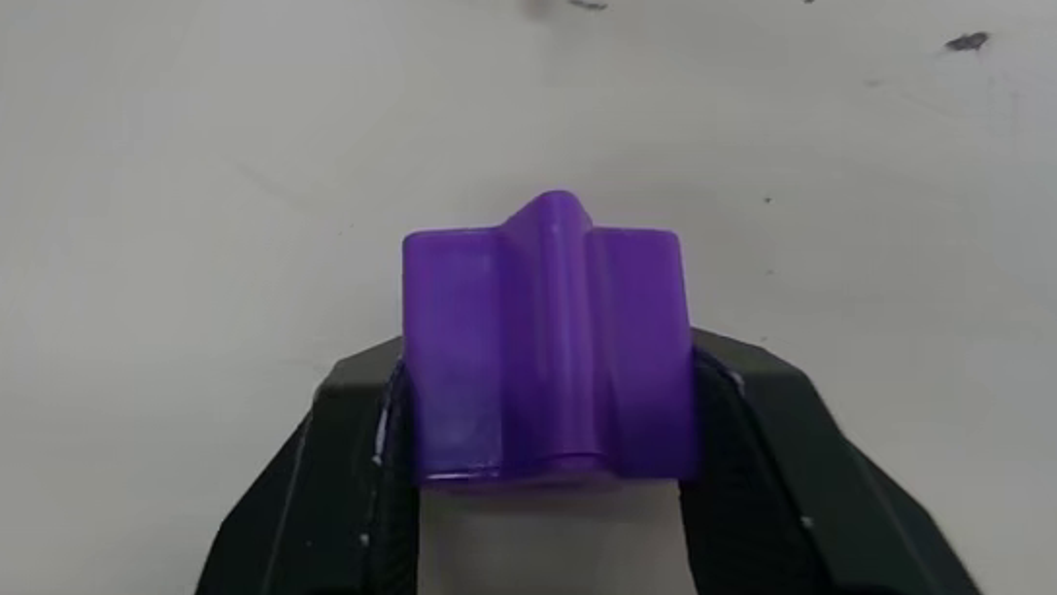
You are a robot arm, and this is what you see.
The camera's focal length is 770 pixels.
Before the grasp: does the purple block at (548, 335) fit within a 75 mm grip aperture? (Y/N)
Y
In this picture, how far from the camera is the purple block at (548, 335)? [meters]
around 0.075 m
